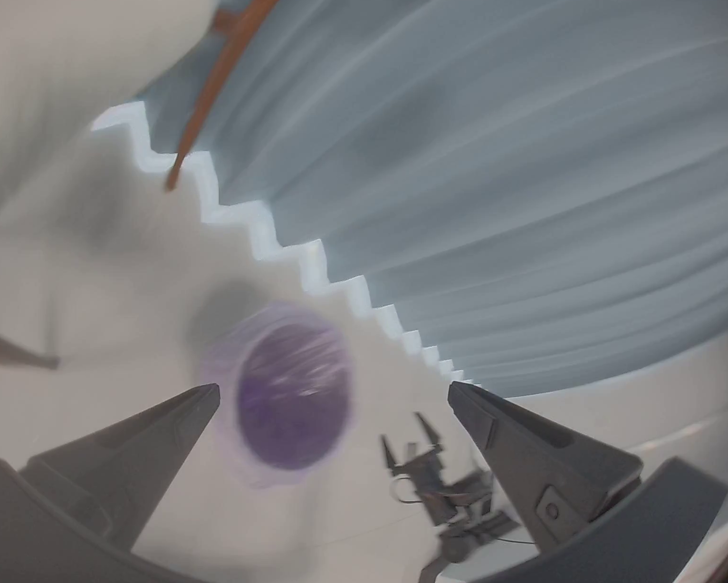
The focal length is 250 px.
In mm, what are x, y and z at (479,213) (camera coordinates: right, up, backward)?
(238, 153, -470)

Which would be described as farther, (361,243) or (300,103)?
(361,243)

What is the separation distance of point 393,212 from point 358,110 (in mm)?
261

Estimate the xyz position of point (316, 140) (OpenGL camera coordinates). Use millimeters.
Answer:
(-82, 277, -398)

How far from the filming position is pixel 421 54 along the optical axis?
0.25m

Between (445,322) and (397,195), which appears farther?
(445,322)

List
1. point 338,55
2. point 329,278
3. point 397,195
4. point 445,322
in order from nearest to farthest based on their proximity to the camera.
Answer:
point 338,55, point 397,195, point 329,278, point 445,322

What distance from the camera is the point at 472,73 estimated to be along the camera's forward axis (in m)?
0.28

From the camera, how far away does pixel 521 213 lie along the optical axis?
42.3 centimetres

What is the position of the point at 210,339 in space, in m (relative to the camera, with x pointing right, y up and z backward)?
(-0.314, -0.105, -0.448)

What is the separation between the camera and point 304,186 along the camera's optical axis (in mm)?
511

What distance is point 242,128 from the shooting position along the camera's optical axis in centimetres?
39.3

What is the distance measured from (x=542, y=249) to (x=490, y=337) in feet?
1.71

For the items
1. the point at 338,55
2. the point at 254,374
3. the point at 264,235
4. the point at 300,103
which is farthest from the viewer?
the point at 264,235

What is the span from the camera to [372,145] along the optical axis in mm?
402

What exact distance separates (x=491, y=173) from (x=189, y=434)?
22.06 inches

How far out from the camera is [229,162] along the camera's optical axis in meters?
0.43

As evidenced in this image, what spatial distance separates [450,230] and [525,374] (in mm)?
1209

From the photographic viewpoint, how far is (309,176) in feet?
1.63

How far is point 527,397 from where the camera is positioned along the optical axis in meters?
1.78

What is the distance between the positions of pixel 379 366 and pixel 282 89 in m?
0.88

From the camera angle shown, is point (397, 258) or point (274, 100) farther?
point (397, 258)

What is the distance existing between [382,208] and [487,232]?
0.24m
